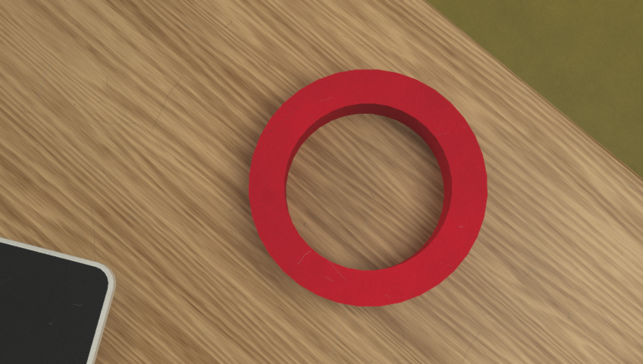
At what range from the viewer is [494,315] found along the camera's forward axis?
392mm

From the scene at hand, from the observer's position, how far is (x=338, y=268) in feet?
1.214

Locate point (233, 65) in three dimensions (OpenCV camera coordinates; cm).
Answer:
(-4.3, -5.7, 40.5)

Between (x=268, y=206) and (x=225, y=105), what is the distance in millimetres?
61

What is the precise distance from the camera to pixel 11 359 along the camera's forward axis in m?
0.380

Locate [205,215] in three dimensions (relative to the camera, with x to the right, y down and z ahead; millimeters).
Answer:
(-55, 16, 396)

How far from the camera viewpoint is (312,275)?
14.55 inches

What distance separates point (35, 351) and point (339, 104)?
0.590ft

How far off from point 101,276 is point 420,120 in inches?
6.46

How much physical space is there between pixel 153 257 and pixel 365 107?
0.123 meters

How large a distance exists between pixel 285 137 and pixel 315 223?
0.153 feet

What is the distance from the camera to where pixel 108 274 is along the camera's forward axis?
0.386 metres

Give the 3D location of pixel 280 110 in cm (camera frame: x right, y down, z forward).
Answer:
(-1.9, -3.3, 37.8)

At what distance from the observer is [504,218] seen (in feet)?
1.302

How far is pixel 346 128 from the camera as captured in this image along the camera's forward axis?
402 mm

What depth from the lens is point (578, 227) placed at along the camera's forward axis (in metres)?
0.397

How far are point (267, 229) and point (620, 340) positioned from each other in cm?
17.5

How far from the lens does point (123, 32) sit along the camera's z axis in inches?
16.01

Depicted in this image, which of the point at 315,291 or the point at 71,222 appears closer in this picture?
the point at 315,291
